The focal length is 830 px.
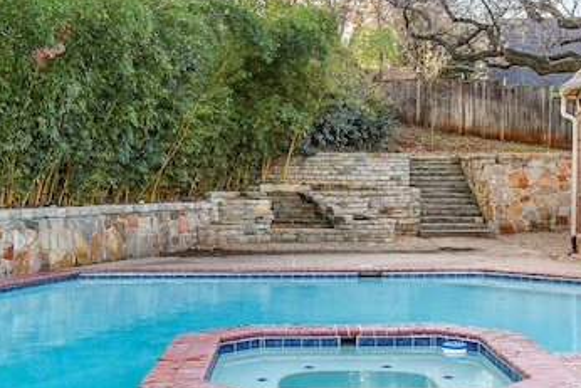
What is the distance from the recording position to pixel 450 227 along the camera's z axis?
616 inches

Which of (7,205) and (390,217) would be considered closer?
(7,205)

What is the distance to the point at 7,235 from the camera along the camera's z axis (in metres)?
9.93

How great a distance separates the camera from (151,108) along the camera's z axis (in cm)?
1157

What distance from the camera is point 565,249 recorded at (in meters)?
13.1

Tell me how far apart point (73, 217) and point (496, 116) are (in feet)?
41.9

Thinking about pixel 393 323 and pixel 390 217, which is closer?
pixel 393 323

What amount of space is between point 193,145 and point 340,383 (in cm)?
818

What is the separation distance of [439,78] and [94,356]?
17.5 metres

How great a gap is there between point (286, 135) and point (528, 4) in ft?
20.9

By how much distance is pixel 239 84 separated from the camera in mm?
15382

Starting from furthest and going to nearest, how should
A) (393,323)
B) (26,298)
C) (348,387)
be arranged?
1. (26,298)
2. (393,323)
3. (348,387)

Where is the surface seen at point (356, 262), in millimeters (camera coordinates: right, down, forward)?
(911, 939, 11313)

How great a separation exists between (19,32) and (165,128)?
12.1 ft

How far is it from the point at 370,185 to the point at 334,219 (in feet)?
7.93

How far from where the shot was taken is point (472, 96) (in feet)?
68.6

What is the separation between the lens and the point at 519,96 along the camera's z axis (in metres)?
20.4

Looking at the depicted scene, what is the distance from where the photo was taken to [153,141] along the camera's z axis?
488 inches

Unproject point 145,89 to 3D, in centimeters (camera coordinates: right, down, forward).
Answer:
(-195, -141, 1137)

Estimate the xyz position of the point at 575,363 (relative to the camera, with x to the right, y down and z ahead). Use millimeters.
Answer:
(1805, 1078, 5164)

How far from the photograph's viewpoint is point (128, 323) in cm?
792

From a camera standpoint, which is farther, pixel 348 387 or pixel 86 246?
pixel 86 246

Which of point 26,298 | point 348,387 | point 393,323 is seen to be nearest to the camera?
point 348,387
